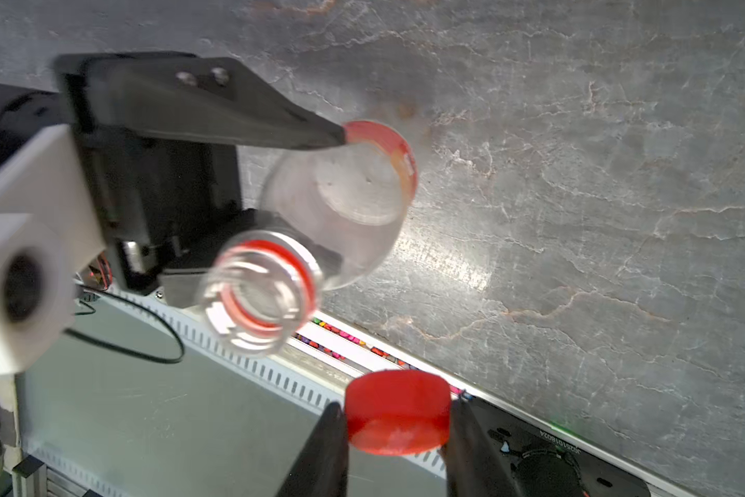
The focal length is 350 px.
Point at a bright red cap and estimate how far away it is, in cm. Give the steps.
Location: (395, 402)
Endpoints: (345, 412), (449, 412)
Size in pixels = 449 - 345 = 104 px
Physical size: about 2.7 cm
Distance from the camera = focal length * physical size / size in pixels = 350 * 2.7 / 104 = 9.1 cm
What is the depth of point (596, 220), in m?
0.295
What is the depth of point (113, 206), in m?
0.150
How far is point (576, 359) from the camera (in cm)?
33.3
